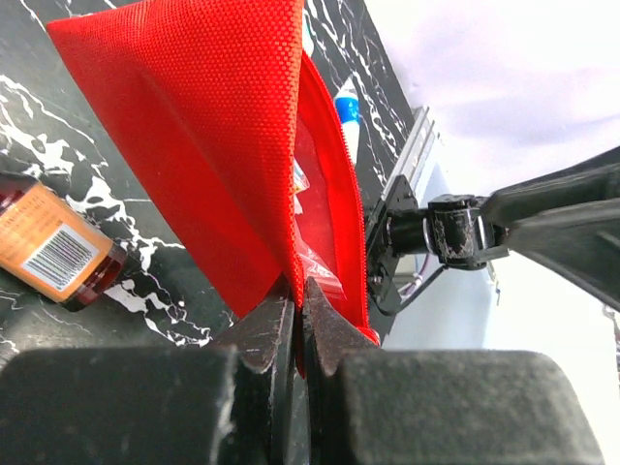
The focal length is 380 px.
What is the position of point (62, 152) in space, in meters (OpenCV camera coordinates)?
(-0.147, -0.050, 0.229)

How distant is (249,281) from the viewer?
14.7 cm

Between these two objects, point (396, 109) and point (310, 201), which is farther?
point (396, 109)

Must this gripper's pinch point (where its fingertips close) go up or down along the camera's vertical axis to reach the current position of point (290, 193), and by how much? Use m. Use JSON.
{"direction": "up", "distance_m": 0.030}

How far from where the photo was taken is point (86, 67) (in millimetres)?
123

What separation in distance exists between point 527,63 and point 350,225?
0.571 metres

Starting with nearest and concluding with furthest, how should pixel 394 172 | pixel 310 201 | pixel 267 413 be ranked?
pixel 267 413 → pixel 310 201 → pixel 394 172

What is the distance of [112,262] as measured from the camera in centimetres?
20.8

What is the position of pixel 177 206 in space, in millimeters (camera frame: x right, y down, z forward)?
(-48, -11, 144)

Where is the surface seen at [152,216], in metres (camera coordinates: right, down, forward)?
(-0.108, -0.013, 0.271)

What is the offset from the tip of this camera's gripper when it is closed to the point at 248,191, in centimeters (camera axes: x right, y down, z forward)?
(-1.3, -3.1, -4.6)

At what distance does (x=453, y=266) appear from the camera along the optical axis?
451mm

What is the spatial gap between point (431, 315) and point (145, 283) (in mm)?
502

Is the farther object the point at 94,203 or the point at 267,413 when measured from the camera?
the point at 94,203

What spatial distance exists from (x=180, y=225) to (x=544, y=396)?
0.139m

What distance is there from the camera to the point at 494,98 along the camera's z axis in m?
0.634

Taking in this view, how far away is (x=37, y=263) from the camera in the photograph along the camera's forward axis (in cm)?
18.1

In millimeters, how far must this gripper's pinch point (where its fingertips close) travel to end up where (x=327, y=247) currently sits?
37

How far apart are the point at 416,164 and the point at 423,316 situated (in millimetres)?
251

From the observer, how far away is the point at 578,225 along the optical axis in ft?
0.498

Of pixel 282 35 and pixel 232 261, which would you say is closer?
pixel 282 35

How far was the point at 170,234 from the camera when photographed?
0.280m

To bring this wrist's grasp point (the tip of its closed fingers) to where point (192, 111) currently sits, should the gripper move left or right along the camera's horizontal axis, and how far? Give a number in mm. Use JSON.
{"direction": "left", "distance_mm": 28}

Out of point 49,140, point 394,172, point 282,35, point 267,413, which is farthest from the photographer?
point 394,172

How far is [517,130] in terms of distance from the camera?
65.9 cm

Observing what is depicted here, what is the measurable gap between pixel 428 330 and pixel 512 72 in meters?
0.433

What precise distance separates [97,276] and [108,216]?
62mm
